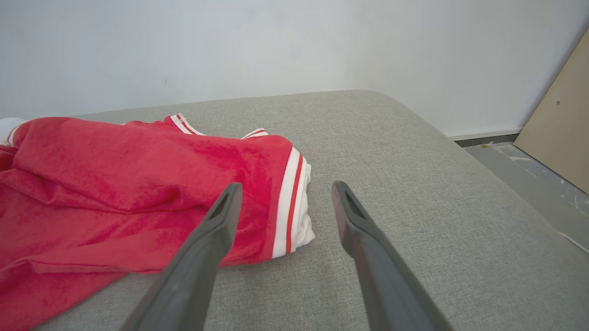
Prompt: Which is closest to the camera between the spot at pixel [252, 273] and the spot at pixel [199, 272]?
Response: the spot at pixel [199, 272]

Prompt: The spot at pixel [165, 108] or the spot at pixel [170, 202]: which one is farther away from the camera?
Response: the spot at pixel [165, 108]

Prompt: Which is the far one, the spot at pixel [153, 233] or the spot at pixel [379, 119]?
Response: the spot at pixel [379, 119]

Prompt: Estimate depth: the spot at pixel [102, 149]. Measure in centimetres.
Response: 21.0cm

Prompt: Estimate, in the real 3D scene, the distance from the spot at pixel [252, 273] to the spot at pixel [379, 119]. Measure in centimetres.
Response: 31.4cm

